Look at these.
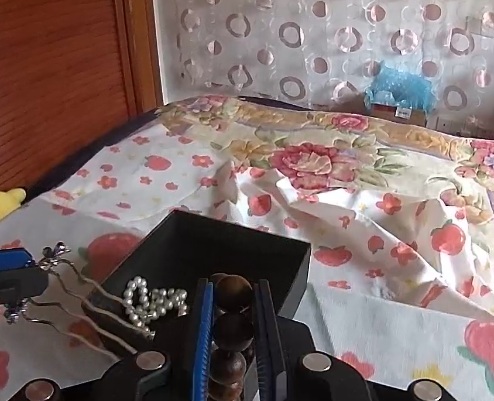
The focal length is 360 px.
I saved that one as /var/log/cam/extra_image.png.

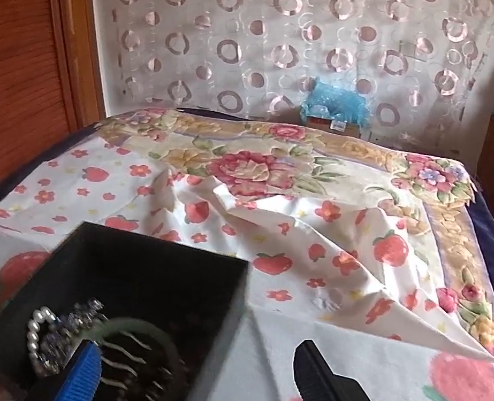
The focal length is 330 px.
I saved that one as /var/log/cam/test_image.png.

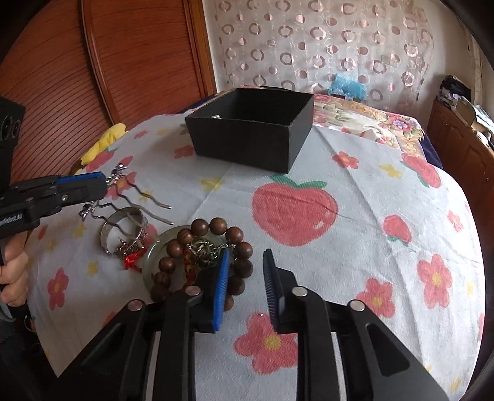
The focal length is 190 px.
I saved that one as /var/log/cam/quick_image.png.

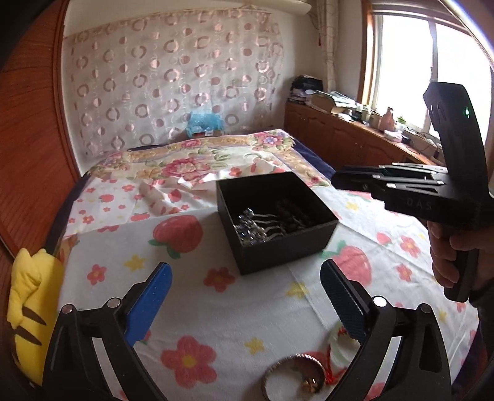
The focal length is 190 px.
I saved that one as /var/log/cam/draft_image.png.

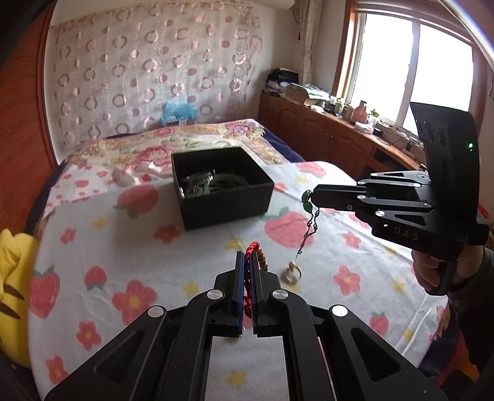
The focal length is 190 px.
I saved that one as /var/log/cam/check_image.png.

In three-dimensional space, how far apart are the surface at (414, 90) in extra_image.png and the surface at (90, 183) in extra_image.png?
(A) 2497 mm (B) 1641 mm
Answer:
(B) 1641 mm
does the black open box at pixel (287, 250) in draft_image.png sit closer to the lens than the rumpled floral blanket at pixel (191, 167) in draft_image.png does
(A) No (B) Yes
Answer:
(B) Yes
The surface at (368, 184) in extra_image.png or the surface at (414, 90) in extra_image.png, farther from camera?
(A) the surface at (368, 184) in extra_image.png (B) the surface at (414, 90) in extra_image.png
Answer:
(B) the surface at (414, 90) in extra_image.png
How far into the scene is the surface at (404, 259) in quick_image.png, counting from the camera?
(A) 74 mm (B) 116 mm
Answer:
(B) 116 mm
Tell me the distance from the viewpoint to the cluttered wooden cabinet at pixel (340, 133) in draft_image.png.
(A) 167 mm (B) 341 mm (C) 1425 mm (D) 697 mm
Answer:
(C) 1425 mm
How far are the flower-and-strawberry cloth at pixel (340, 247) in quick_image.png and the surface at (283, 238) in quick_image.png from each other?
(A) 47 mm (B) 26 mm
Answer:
(A) 47 mm
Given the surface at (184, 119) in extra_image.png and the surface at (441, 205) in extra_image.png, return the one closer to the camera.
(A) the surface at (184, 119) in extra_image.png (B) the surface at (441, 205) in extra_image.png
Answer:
(B) the surface at (441, 205) in extra_image.png
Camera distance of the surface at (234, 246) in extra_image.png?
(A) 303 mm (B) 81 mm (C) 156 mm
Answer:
(A) 303 mm
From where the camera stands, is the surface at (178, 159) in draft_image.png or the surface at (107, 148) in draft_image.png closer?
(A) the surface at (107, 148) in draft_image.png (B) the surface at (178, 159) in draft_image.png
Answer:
(B) the surface at (178, 159) in draft_image.png
